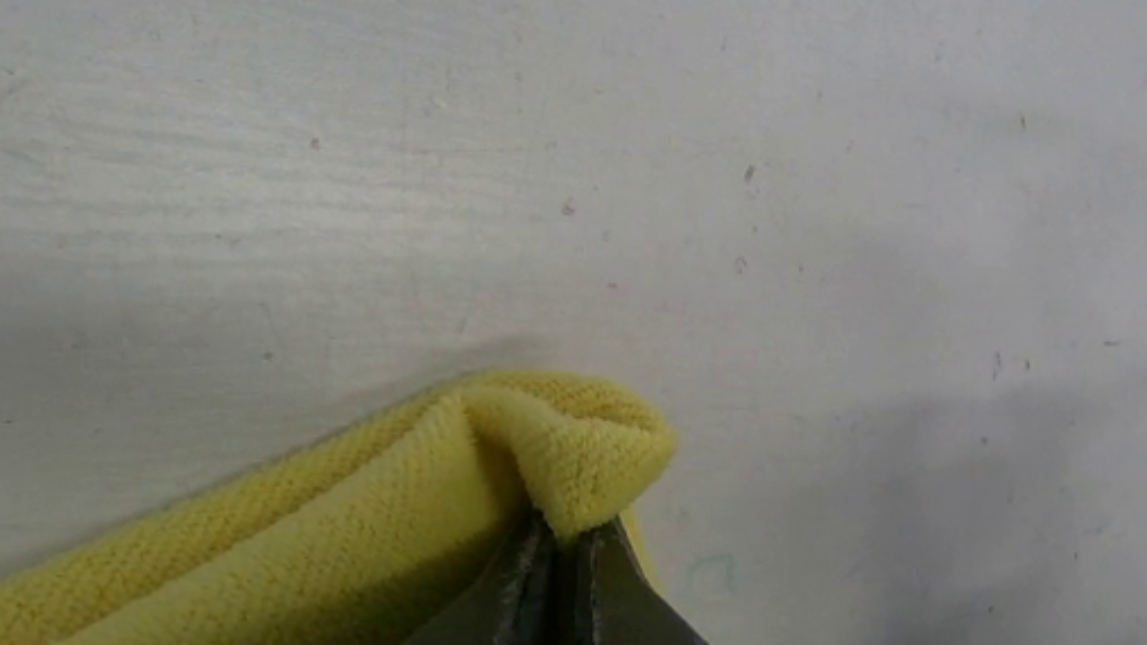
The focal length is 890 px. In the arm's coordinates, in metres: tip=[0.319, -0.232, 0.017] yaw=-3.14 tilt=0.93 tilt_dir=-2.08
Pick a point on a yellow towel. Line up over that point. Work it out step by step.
Yellow towel: pixel (279, 580)
Spot straight below the gripper: (544, 512)
Error right in the image ≈ -0.048 m
Error up in the image ≈ -0.002 m
Image right, in the arm's axes = (cos(yaw), sin(yaw)) = (cos(-3.14), sin(-3.14)) = (-1.000, -0.002)
Image up, in the arm's axes = (-sin(yaw), cos(yaw)) = (0.002, -1.000)
Move = error right × image right + error up × image up = -0.048 × (-1.000, -0.002) + (-0.002) × (0.002, -1.000) = (0.048, 0.002) m
Target = tip + move = (0.319, -0.232) + (0.048, 0.002) = (0.367, -0.230) m
Distance to move = √(0.048² + 0.002²) = 0.048 m
Lined up before the move (within 0.02 m)? 0.048 ≥ 0.02, so no
